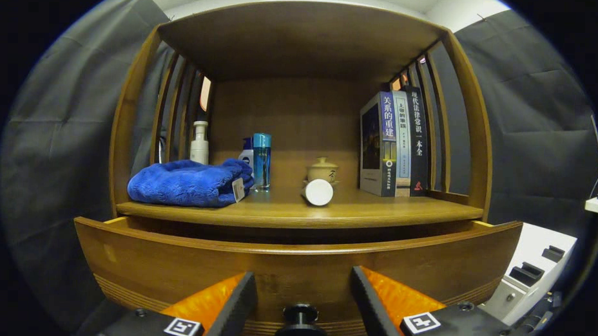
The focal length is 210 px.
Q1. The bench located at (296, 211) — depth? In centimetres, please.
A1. approximately 25 centimetres

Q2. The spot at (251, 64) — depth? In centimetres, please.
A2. approximately 51 centimetres

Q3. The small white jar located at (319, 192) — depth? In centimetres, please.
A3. approximately 29 centimetres

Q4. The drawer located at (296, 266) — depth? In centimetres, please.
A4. approximately 14 centimetres

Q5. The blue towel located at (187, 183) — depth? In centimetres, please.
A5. approximately 25 centimetres

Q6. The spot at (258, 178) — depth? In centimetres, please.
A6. approximately 47 centimetres

